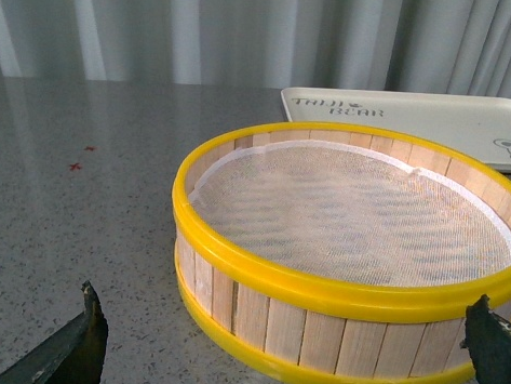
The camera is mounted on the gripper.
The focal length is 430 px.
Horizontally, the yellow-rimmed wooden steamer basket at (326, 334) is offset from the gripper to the right.
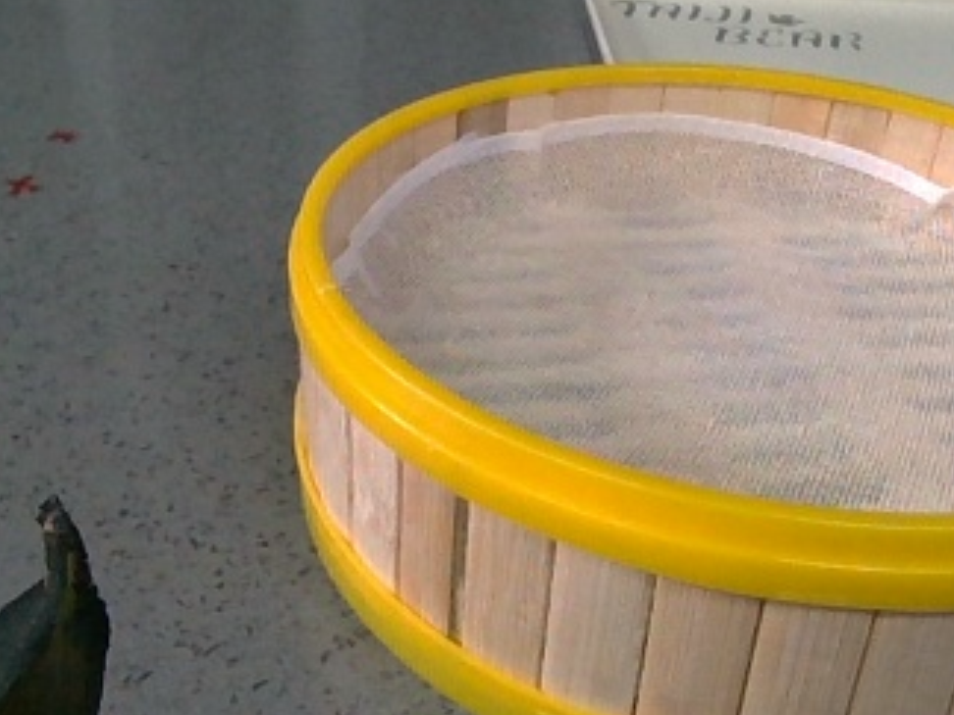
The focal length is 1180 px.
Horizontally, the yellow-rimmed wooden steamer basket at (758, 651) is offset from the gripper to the right.
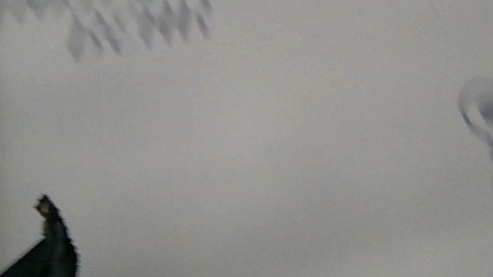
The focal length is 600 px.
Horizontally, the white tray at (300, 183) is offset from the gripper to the right.
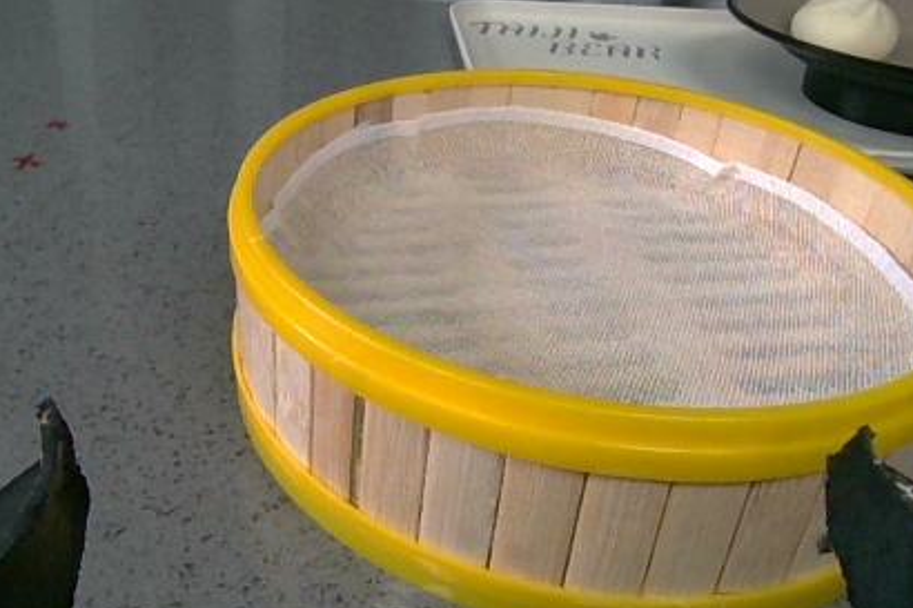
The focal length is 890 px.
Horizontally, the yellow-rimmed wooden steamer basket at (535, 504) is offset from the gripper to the right.
